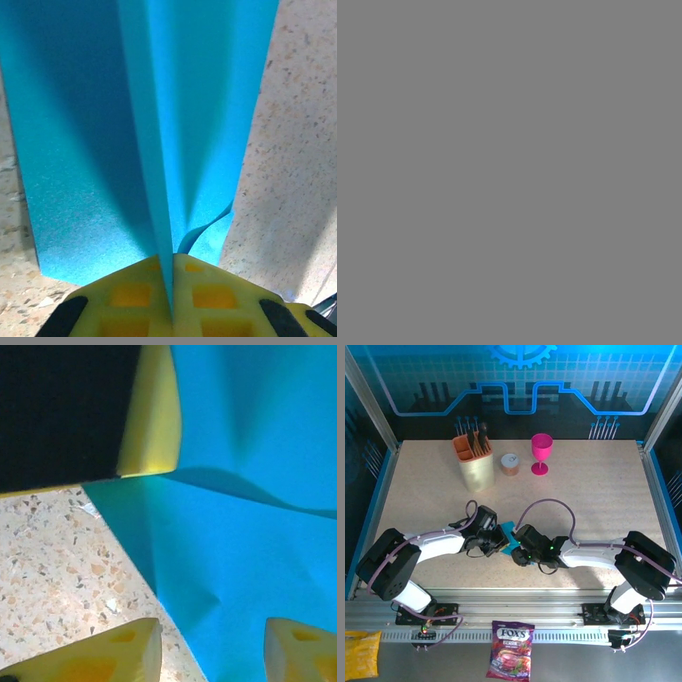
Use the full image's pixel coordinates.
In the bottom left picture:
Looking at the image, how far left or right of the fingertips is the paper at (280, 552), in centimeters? right 2.2 cm
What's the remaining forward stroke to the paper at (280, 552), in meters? 0.032 m
